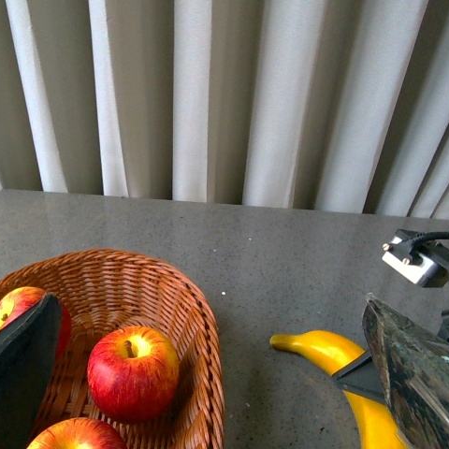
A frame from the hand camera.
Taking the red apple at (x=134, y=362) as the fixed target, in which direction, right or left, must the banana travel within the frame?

Left.

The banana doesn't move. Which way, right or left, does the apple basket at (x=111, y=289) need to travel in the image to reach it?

Right.

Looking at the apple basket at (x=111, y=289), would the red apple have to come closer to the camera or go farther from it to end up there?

Farther.

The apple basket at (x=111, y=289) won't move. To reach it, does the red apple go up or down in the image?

Up.

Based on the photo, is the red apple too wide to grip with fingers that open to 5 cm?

Yes.

